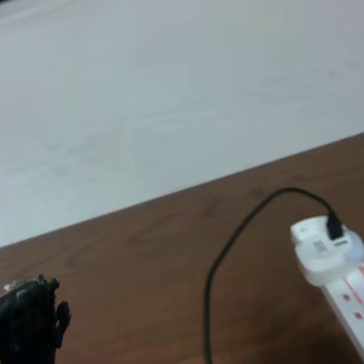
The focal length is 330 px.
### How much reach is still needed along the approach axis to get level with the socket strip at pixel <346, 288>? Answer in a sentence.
The approach depth from the fingertips to the socket strip at pixel <346, 288> is about 0.193 m.

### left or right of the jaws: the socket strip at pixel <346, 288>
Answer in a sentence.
Relative to the gripper, the socket strip at pixel <346, 288> is on the right.

